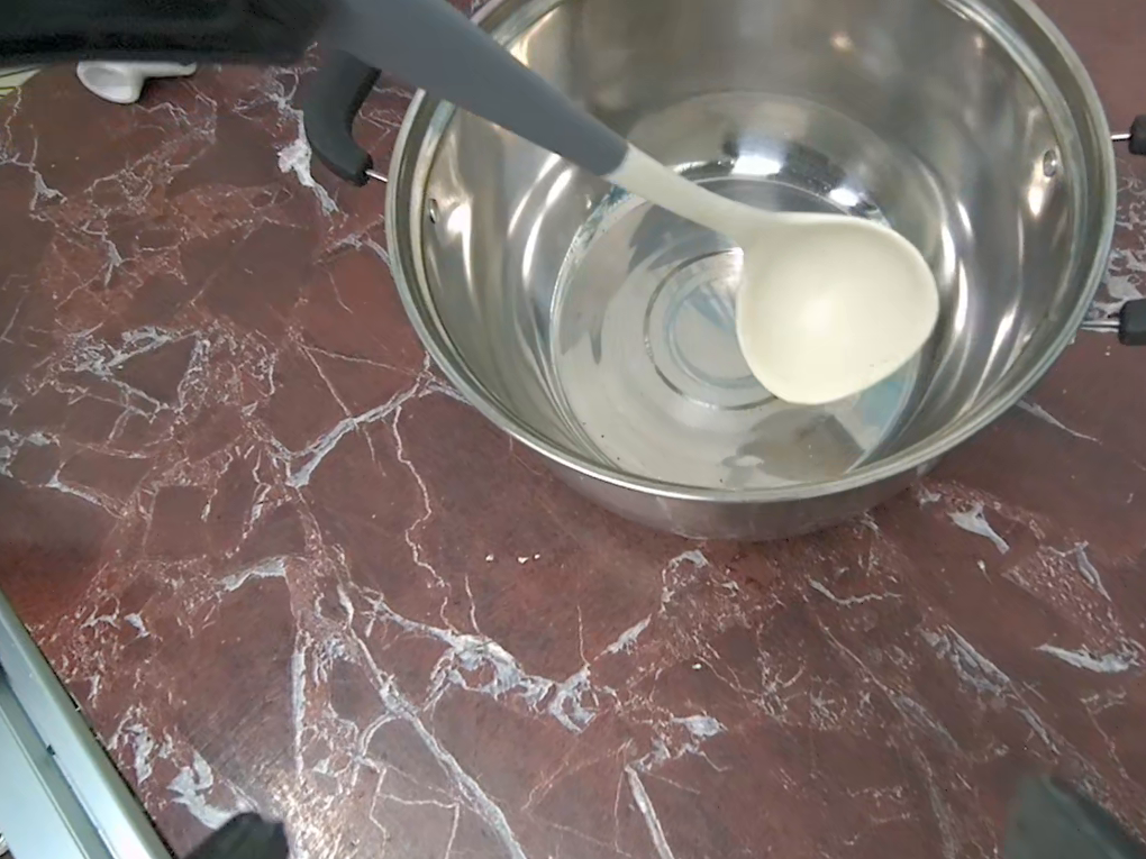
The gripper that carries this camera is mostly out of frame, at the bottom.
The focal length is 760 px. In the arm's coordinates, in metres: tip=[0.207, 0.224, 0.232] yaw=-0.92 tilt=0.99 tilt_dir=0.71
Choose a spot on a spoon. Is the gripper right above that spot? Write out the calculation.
Spoon: pixel (838, 299)
Going straight down, the gripper lands at: (699, 843)
Gap right in the picture ~ 0.062 m
Gap up in the picture ~ 0.175 m
Picture right, in the arm's axes = (cos(yaw), sin(yaw)) = (cos(-0.92), sin(-0.92)) = (0.606, -0.796)
Picture up, in the arm's axes = (-sin(yaw), cos(yaw)) = (0.796, 0.606)
Move = gap right * picture right + gap up * picture up = 0.062 * (0.606, -0.796) + 0.175 * (0.796, 0.606) = (0.177, 0.057) m
Goal = tip + move = (0.207, 0.224) + (0.177, 0.057) = (0.384, 0.281) m
Distance to move = sqrt(0.177**2 + 0.057**2) = 0.186 m
Lined up (within 0.02 m)? 0.186 >= 0.02, so no
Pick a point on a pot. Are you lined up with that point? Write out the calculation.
Pot: pixel (809, 55)
Going straight down, the gripper lands at: (699, 843)
Gap right in the picture ~ 0.063 m
Gap up in the picture ~ 0.302 m
Picture right, in the arm's axes = (cos(yaw), sin(yaw)) = (cos(-0.92), sin(-0.92)) = (0.606, -0.796)
Picture up, in the arm's axes = (-sin(yaw), cos(yaw)) = (0.796, 0.606)
Move = gap right * picture right + gap up * picture up = 0.063 * (0.606, -0.796) + 0.302 * (0.796, 0.606) = (0.279, 0.133) m
Goal = tip + move = (0.207, 0.224) + (0.279, 0.133) = (0.486, 0.357) m
Distance to move = sqrt(0.279**2 + 0.133**2) = 0.309 m
Lined up (within 0.02 m)? 0.309 >= 0.02, so no
